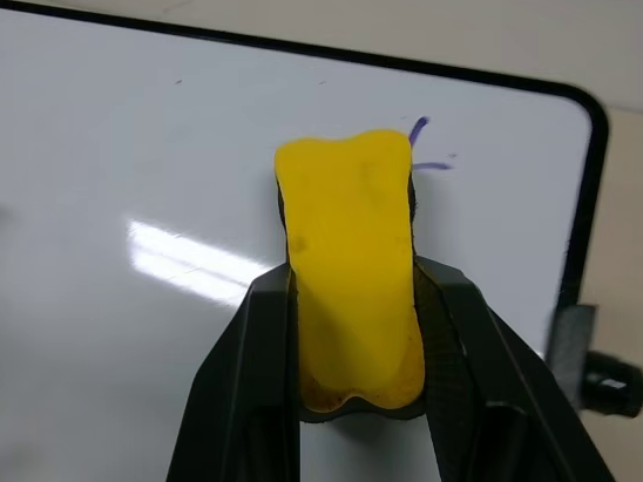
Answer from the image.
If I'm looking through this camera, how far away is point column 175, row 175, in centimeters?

About 15 centimeters

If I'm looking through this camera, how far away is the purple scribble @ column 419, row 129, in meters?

About 0.14 meters

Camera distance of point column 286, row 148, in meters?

About 0.11 meters

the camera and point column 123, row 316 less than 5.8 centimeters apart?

No

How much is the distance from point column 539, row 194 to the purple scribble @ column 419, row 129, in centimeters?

About 4 centimeters

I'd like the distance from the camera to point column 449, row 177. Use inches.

About 5 inches

